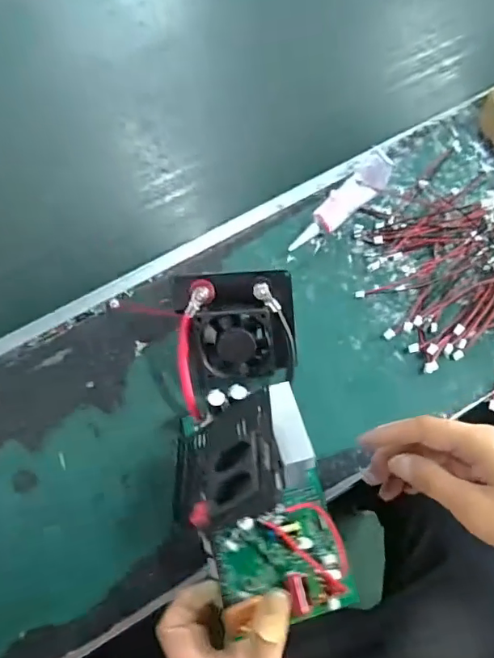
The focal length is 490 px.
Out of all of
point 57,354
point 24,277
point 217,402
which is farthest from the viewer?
point 24,277

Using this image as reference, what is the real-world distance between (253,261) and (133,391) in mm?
169

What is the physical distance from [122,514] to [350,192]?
1.220 ft

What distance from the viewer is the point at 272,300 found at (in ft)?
1.34

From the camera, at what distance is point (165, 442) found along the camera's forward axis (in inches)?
16.86

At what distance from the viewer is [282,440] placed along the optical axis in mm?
358

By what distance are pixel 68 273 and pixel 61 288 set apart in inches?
1.19

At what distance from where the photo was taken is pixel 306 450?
0.35 metres

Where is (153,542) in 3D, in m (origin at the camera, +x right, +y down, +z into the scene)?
(-0.077, 0.177, 0.393)

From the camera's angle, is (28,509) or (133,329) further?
(133,329)

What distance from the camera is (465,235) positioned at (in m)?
0.48

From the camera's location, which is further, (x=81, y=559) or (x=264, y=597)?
(x=81, y=559)

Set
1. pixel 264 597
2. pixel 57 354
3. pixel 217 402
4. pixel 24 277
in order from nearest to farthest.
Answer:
pixel 264 597, pixel 217 402, pixel 57 354, pixel 24 277

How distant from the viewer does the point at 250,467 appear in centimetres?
31.6

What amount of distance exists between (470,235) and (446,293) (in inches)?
2.50

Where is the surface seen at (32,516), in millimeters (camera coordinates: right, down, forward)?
(-178, 160, 419)

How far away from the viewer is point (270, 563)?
0.35 m

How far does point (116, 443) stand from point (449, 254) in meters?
0.36

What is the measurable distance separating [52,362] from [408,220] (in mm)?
366

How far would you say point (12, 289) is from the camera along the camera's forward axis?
81.7cm

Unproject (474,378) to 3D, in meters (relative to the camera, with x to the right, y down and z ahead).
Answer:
(0.206, 0.045, 0.420)

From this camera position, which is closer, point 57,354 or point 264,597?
point 264,597

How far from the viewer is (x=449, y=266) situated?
0.47m
